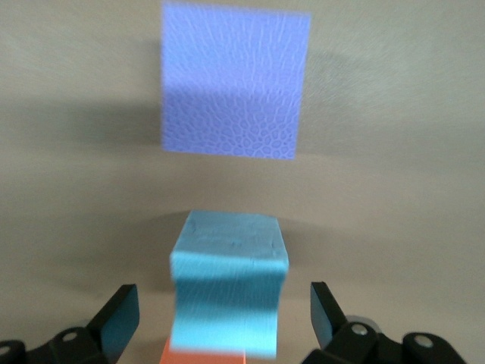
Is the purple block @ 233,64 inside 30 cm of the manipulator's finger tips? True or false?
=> true
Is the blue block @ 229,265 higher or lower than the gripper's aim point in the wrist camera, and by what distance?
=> 2.5 cm up
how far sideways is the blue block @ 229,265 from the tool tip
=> 0.4 cm right
